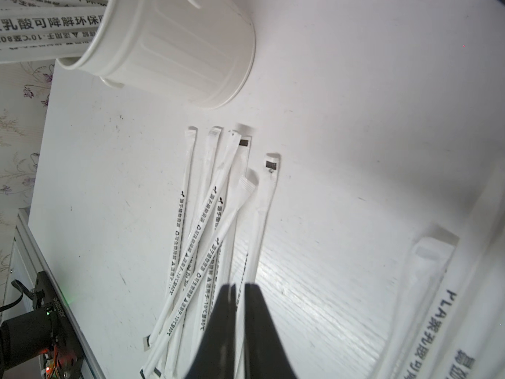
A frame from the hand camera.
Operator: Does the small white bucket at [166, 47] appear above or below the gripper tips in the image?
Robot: above
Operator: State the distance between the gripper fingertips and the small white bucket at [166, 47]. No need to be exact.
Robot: 13 cm
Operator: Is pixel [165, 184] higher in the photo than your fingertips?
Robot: yes
